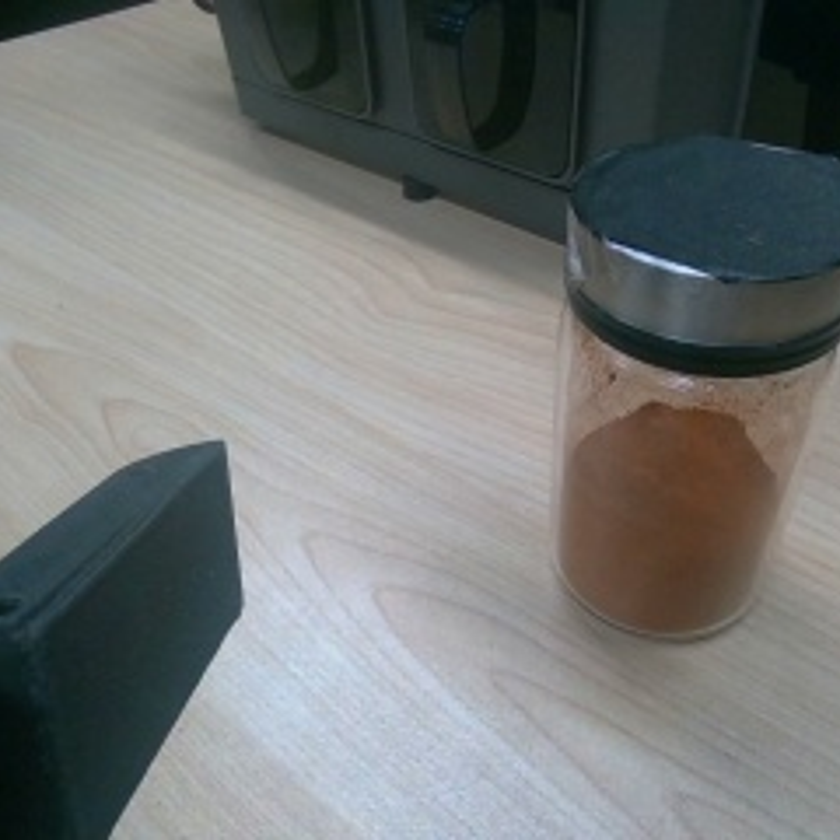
viewer distance to the jar: 13.0 cm
the jar width estimate: 4.9 cm
longest extent of the jar: 11.2 cm
